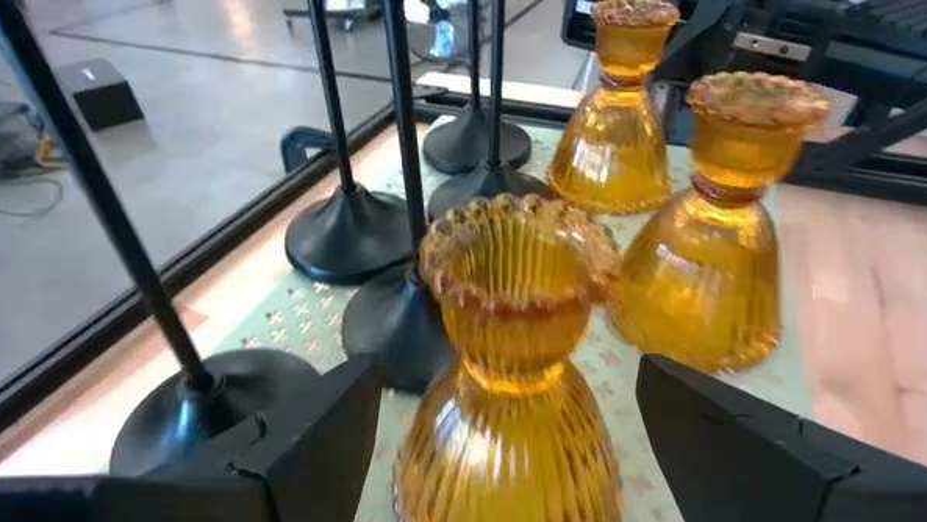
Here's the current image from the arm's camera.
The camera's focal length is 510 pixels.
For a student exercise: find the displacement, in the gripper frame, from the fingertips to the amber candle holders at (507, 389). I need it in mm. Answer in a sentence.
Getting the fingertips onto the amber candle holders at (507, 389) requires moving 1 millimetre to the left, 1 millimetre down and 5 millimetres back.
